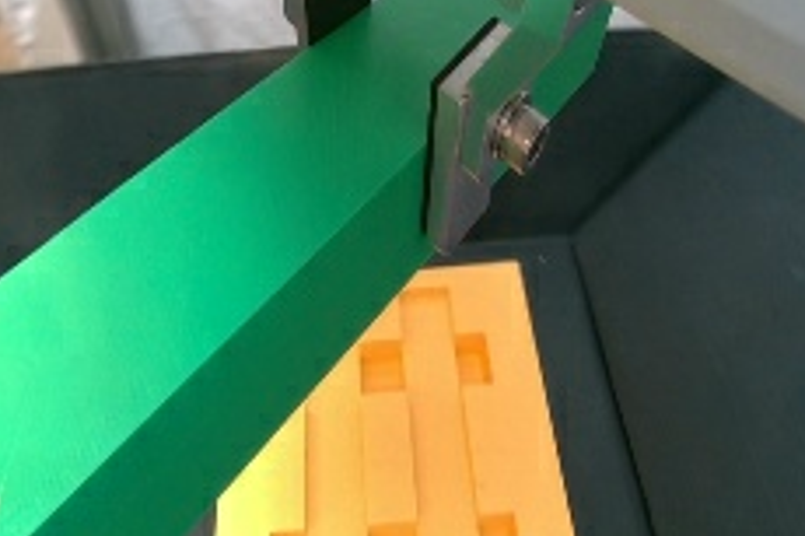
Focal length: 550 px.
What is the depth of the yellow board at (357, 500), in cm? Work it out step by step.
Physical size ≈ 22.5 cm
Opposite edges: (220, 513), (561, 481)
Size in pixels = √((561 - 220)² + (513 - 481)²) = 342 px
Distance from the camera = focal length × physical size / size in pixels = 550 × 22.5 / 342 = 36.2 cm
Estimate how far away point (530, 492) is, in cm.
35.7
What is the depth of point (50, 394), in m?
0.098
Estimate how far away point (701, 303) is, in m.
0.404
